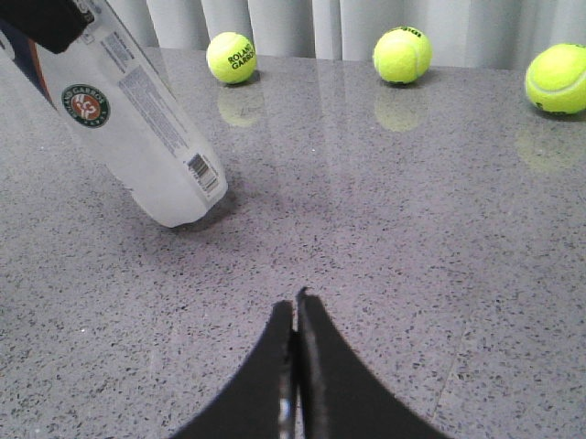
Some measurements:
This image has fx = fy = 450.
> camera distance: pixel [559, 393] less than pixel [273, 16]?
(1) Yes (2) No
(1)
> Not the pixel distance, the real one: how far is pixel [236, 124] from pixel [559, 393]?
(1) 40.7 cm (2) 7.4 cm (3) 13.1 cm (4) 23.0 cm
(1)
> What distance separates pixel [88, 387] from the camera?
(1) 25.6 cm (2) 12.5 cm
(1)
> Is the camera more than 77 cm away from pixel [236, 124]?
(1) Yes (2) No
(2)
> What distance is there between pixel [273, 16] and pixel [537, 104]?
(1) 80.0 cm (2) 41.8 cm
(2)
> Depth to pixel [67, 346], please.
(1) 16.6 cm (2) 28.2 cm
(2)
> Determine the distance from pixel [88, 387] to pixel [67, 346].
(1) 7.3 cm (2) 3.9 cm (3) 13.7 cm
(2)
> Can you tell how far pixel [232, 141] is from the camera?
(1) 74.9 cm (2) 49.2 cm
(2)
